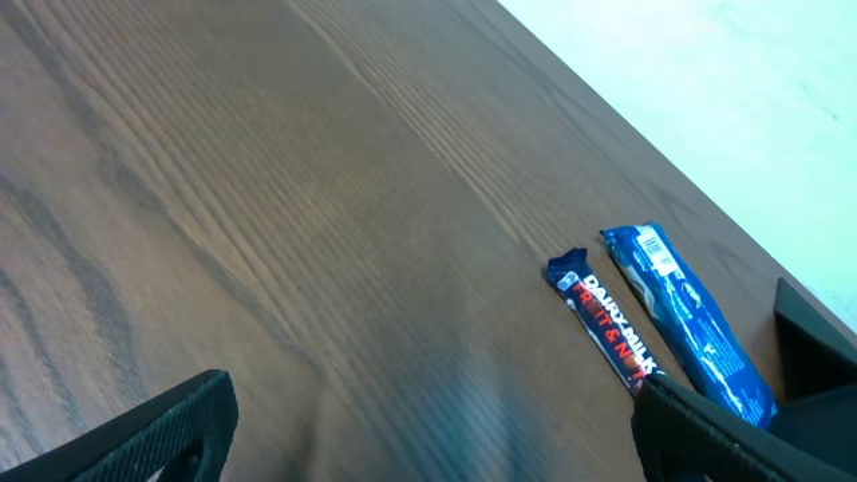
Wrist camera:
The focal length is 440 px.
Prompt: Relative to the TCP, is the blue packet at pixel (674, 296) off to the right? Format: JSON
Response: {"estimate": true}

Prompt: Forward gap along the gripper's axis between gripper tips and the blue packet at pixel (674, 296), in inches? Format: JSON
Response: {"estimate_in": 8.2}

